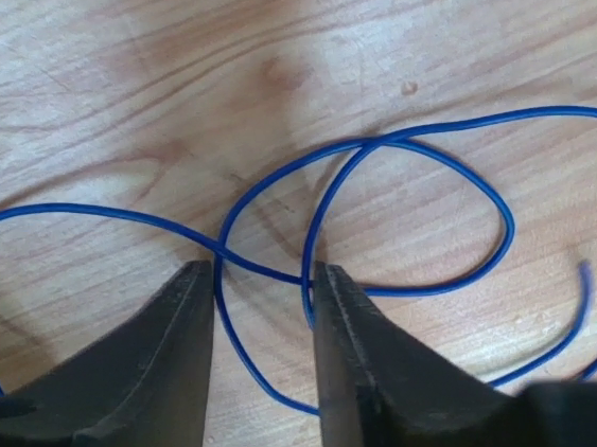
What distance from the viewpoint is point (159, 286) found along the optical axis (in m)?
0.153

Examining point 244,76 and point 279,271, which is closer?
point 244,76

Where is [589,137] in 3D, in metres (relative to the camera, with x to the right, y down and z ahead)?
(0.061, -0.018, 0.146)

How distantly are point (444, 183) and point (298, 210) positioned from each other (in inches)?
1.25

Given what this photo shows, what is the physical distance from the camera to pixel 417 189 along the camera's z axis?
0.148 metres

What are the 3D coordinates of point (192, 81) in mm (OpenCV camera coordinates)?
(-20, -27, 128)

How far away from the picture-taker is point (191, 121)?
133 millimetres

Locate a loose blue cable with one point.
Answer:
[549,110]

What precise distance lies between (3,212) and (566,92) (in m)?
0.118

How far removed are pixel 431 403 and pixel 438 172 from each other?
3.11 inches

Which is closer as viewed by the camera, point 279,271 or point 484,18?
point 484,18

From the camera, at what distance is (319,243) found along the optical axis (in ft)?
0.501

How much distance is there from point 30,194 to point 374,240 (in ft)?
0.244

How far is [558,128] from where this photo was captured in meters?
0.144

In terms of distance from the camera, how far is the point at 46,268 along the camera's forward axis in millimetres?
147

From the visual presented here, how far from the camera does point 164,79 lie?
128mm

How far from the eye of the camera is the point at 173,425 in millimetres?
88
